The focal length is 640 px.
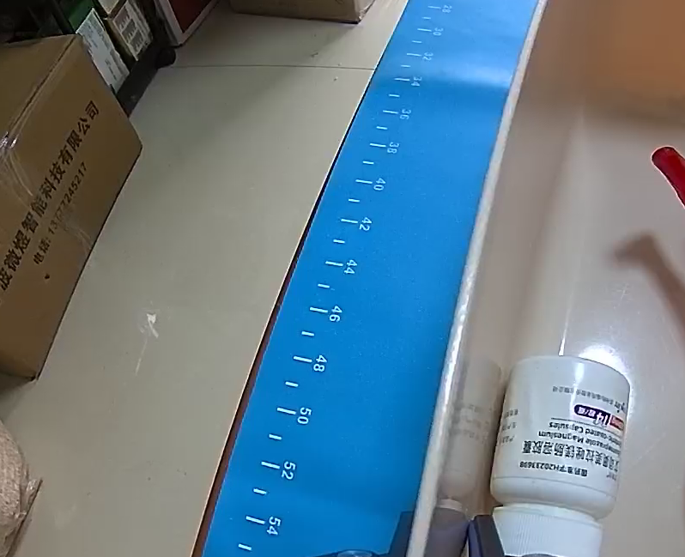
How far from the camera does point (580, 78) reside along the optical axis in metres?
0.242

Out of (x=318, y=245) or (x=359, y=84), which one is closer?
(x=318, y=245)

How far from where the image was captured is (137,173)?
36.36 inches

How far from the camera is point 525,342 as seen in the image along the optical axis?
0.208 meters

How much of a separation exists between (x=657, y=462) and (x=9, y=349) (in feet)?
2.457

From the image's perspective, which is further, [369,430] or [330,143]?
[330,143]

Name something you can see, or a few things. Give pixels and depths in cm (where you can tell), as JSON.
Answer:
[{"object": "beige bin", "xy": [534, 71]}, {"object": "white pill bottle", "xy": [559, 440], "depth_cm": 16.9}]

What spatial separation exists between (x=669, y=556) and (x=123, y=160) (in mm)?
884

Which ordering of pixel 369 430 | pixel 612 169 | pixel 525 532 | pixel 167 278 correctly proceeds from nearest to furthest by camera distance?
1. pixel 525 532
2. pixel 369 430
3. pixel 612 169
4. pixel 167 278

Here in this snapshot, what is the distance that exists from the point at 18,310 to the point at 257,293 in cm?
30.8

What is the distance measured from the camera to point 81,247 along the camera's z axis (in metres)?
0.840

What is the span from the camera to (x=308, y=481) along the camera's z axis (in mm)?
210

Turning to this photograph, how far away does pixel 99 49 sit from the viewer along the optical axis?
0.876 meters

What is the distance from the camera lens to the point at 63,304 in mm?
819

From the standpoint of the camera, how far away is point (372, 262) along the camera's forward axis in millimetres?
247

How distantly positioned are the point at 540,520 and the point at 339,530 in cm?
6.9

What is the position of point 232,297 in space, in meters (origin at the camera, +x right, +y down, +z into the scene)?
(-0.137, 0.021, 0.794)

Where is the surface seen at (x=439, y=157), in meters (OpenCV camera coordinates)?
(0.040, -0.051, 0.266)
